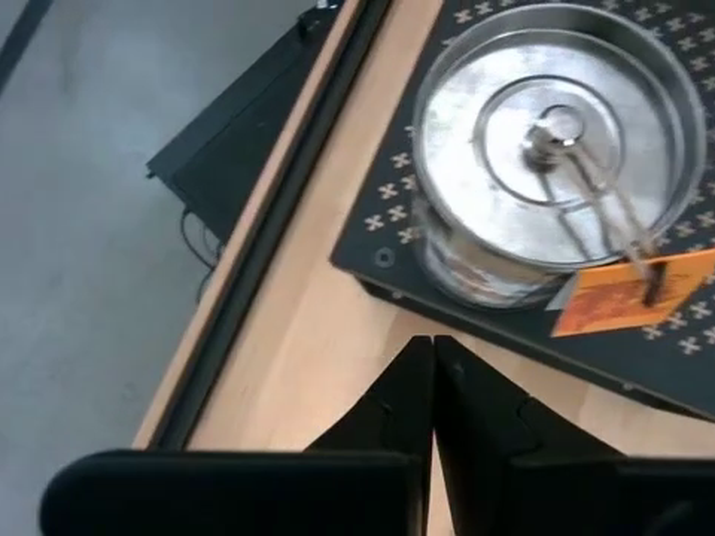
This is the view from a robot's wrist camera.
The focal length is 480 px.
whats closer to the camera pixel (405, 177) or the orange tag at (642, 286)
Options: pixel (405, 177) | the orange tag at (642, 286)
the orange tag at (642, 286)
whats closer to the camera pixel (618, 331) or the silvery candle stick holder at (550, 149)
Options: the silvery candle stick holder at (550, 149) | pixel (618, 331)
the silvery candle stick holder at (550, 149)
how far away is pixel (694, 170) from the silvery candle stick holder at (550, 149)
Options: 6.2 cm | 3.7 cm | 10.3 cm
3.7 cm
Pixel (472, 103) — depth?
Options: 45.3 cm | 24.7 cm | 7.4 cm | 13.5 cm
13.5 cm
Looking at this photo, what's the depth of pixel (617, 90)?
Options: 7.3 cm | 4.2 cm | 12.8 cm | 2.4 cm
12.8 cm
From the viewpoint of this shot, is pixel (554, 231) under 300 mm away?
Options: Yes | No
Yes
